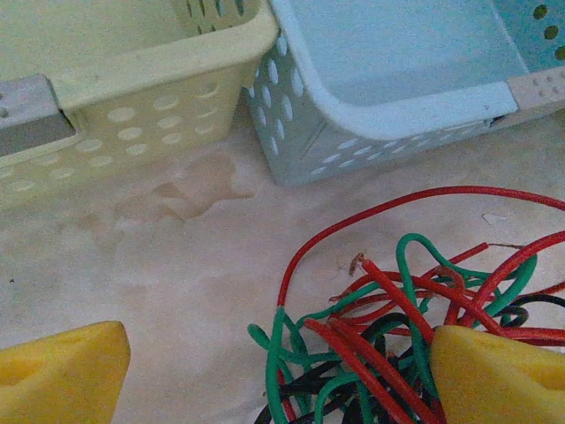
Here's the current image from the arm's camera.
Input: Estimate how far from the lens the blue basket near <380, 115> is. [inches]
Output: 3.7 inches
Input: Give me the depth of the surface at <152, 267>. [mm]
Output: 152 millimeters
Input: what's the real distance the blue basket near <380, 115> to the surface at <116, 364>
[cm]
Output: 9.5 centimeters
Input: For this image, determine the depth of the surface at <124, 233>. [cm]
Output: 15.3 centimeters
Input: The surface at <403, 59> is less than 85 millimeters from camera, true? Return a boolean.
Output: false
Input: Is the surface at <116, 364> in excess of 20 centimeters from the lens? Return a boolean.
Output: false
